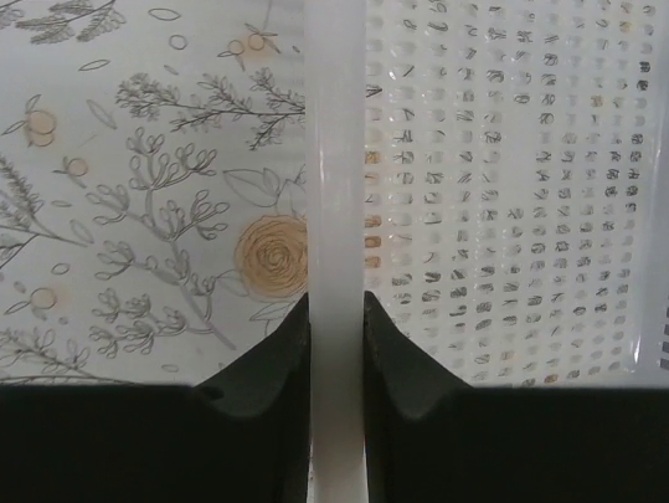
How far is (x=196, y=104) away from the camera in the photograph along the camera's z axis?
20.0 centimetres

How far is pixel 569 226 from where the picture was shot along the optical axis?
261 mm

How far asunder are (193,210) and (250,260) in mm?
33

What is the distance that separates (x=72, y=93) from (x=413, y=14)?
14.6 centimetres

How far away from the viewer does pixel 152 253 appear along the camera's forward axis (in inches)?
8.13

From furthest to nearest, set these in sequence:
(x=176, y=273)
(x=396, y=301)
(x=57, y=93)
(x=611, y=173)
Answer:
(x=611, y=173) → (x=396, y=301) → (x=176, y=273) → (x=57, y=93)

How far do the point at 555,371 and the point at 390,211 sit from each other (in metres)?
0.146

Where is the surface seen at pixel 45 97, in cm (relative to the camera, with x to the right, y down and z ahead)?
(-11.0, -5.9, 18.4)

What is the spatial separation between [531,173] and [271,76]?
139 mm

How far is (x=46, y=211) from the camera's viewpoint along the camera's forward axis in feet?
0.629

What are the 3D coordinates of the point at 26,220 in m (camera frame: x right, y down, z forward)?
(-0.120, -0.012, 0.190)

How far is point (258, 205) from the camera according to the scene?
21.6 cm

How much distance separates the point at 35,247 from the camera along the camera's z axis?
19.3cm

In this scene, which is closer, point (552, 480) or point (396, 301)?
point (552, 480)

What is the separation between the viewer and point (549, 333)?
0.898 feet

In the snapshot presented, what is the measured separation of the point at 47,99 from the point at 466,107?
177 mm

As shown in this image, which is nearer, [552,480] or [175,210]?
[552,480]

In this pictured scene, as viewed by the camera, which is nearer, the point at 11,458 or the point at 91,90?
the point at 11,458

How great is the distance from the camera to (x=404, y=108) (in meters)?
0.219

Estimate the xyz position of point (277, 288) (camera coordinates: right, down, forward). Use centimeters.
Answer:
(-2.6, 1.7, 22.5)

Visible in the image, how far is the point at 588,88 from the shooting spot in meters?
0.247

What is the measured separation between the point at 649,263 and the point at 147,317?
275mm

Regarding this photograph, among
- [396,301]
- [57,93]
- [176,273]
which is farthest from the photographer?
[396,301]
